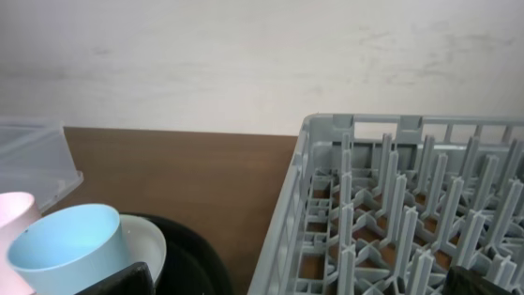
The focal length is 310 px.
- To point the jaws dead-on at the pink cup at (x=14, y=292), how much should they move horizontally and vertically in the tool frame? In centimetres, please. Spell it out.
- twenty-seven centimetres left and fifteen centimetres down
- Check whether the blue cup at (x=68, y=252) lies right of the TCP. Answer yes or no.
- no
